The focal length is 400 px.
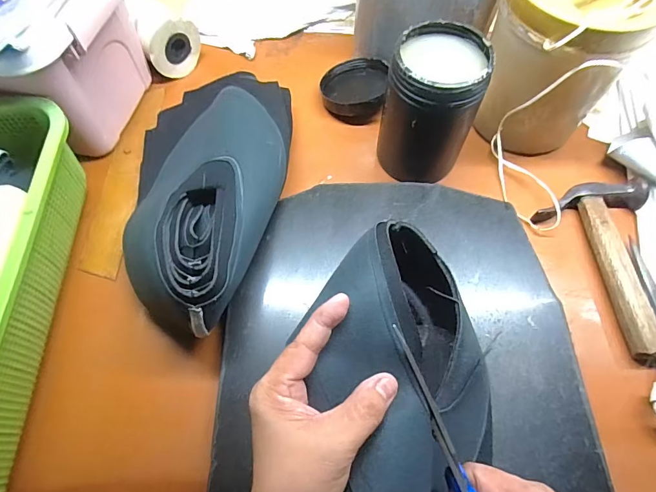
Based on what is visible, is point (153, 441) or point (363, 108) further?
point (363, 108)

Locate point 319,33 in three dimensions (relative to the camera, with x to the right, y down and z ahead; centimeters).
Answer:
(-1.2, -30.6, 57.9)

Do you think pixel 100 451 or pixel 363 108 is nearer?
pixel 100 451

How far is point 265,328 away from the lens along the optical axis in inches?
14.78

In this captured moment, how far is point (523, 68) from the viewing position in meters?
0.39

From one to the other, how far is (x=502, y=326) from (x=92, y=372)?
38.8cm

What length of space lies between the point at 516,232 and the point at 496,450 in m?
0.21

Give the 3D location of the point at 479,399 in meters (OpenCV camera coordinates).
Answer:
(0.125, 0.128, 0.333)

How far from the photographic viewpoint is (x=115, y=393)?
37.8 cm

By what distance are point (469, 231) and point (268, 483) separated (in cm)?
30.0

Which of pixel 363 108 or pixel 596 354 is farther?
pixel 363 108

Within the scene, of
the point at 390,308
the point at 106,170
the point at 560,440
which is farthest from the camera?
the point at 106,170

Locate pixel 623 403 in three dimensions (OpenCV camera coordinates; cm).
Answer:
(26.4, 14.1, 36.0)

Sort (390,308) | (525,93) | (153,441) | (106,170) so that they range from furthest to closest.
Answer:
1. (106,170)
2. (525,93)
3. (153,441)
4. (390,308)

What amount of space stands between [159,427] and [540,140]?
19.72 inches

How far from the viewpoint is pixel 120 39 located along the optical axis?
0.45 m

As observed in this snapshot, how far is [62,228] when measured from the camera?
38.7cm

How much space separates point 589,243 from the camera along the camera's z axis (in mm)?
419

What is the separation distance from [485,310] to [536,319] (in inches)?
1.81

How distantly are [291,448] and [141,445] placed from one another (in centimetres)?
20.8

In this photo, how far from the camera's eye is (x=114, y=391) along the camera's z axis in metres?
0.38

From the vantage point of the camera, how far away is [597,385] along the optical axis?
1.218 ft

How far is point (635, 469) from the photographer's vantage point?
1.117 ft
